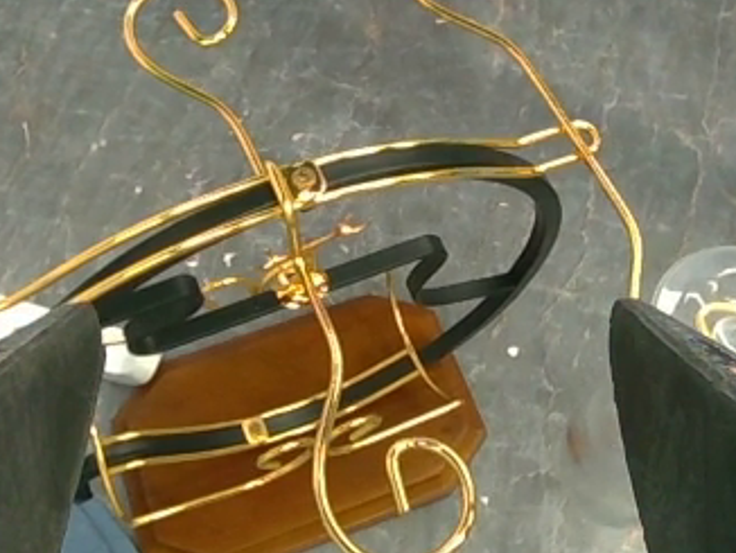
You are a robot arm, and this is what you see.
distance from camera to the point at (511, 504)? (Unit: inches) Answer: 21 in
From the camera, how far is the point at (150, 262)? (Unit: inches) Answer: 12 in
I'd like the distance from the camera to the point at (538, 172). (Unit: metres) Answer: 0.35 m
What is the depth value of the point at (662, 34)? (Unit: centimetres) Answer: 70 cm
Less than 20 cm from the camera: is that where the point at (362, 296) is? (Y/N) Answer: N
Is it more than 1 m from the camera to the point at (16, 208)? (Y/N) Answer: N
